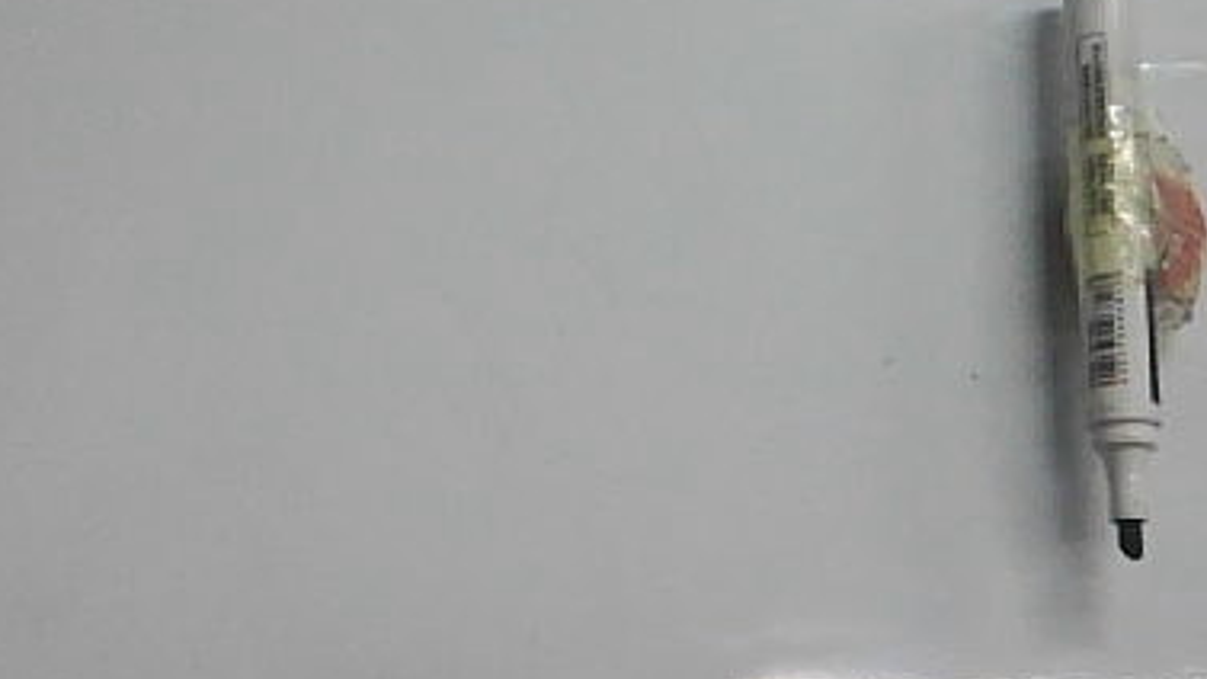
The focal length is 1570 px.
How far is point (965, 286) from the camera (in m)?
0.34
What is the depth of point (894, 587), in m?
0.33
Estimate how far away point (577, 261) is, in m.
0.34
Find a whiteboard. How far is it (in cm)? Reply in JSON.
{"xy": [302, 209], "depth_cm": 34.7}
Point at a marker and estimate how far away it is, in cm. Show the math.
Location: (1112, 174)
Edge pixels: (1074, 241), (1151, 238)
Size in the image = sqrt((1151 - 1074)^2 + (241 - 238)^2) = 77 px
Physical size: about 1.5 cm
Depth = focal length * physical size / size in the image = 1570 * 1.5 / 77 = 30.6 cm
